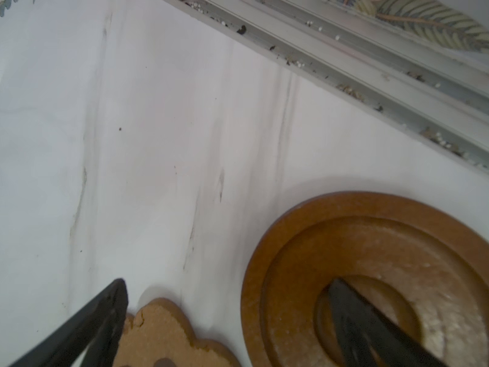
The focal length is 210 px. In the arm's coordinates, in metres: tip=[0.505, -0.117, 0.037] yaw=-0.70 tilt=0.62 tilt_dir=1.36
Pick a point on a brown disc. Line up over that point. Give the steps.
Brown disc: pixel (417, 263)
Where the gripper would land: (236, 271)
Error right in the image ≈ 0.080 m
Error up in the image ≈ 0.015 m
Image right, in the arm's axes = (cos(yaw), sin(yaw)) = (cos(-0.70), sin(-0.70)) = (0.765, -0.644)
Image up, in the arm's axes = (-sin(yaw), cos(yaw)) = (0.644, 0.765)
Move = error right * image right + error up * image up = 0.080 * (0.765, -0.644) + 0.015 * (0.644, 0.765) = (0.071, -0.040) m
Target = tip + move = (0.505, -0.117) + (0.071, -0.040) = (0.576, -0.157) m
Length of the move = sqrt(0.071^2 + (-0.040)^2) = 0.081 m
Lined up before the move (within 0.02 m)? 0.081 >= 0.02, so no
